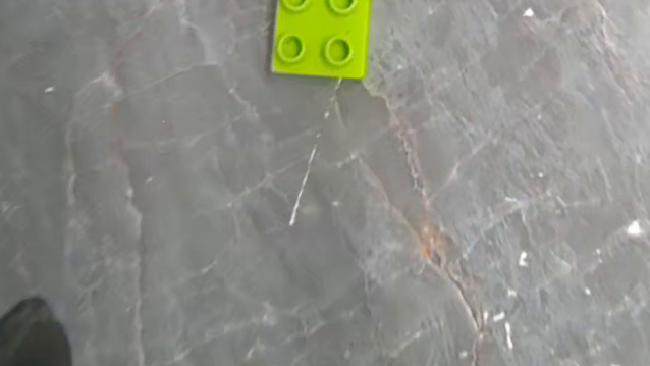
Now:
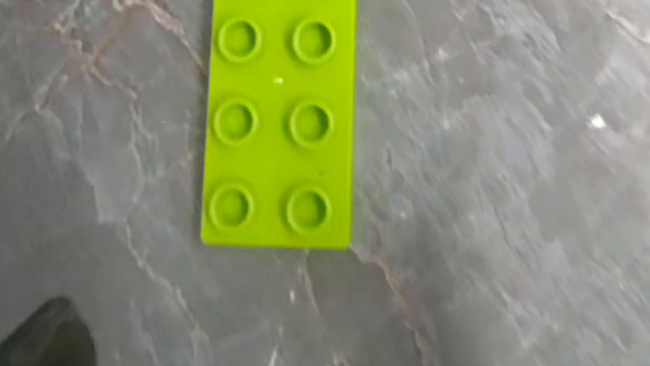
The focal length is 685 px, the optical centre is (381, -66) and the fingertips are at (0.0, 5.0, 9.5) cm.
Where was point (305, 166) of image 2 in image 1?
[337, 25]
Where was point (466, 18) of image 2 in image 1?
out of view
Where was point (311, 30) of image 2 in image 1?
out of view
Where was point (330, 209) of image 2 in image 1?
[352, 50]
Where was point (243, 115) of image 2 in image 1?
out of view
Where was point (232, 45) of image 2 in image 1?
out of view
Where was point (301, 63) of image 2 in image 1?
out of view
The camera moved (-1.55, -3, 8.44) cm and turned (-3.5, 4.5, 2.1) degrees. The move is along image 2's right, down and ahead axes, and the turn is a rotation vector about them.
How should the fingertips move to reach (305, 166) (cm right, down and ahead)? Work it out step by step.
Match in image 1: (337, 25)
Lens distortion: small
Without the rotation = (337, 25) rotated by (3.5, -4.5, -2.1) degrees = (286, -14)
Parallax in y = -14 - 166 = -180 px
Pixels from centre = -14 - (-66) = 52 px
Depth = (focal length × move down - pixels from centre × move ahead) / parallax = (685 × (-3) - 52 × 8.44) / (-180) = (-2055 - 438.88) / (-180) = -2493.88 / (-180) = 13.9 cm
Right of the camera ≈ -1.5 cm
Down from the camera ≈ 4.4 cm
From the fingertips = (right, down, depth) - fingertips = (-1.5, 4.4, 13.9) - (0.0, 5.0, 9.5) = (-1.5, -0.6, 4.4) cm
Would the fingertips close on that exact spot? no
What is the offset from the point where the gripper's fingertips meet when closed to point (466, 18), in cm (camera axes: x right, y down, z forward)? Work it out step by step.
Match in image 1: out of view, so can't triangulate
Depth by eye ≈ 15.7 cm
Right of the camera = (x - centre x) × depth / focal length = (466 - 381) × 15.7 / 685 = 1.9 cm
Down from the camera = (y - centre y) × depth / focal length = (18 - (-66)) × 15.7 / 685 = 1.9 cm
From the fingertips = (right, down, depth) - fingertips = (1.9, 1.9, 15.7) - (0.0, 5.0, 9.5) = (1.9, -3.1, 6.2) cm
Would the fingertips close on that exact spot? no
